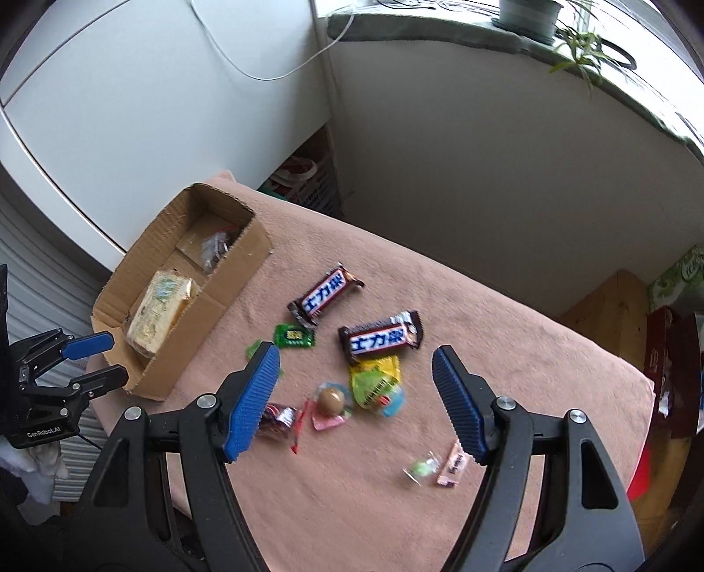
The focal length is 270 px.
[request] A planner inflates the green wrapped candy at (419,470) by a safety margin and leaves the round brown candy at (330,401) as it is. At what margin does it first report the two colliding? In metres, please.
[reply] 0.084
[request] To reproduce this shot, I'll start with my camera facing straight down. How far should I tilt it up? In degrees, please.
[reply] 26
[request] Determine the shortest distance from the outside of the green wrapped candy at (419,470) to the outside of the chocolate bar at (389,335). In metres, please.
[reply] 0.103
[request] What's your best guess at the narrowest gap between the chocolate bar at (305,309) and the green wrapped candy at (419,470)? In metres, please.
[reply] 0.165
